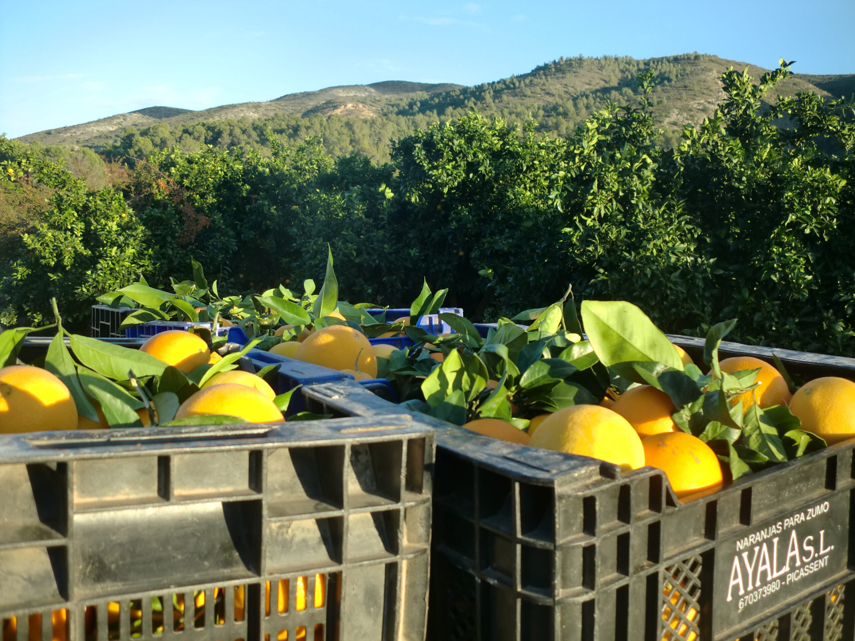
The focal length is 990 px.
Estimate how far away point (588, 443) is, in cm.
70.5
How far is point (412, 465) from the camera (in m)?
0.666
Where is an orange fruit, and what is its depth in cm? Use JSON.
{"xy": [591, 435], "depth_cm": 70.8}
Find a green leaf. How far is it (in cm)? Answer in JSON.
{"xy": [626, 334], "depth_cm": 80.7}
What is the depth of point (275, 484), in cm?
64.5
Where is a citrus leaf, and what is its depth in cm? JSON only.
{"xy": [115, 358], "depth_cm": 80.7}
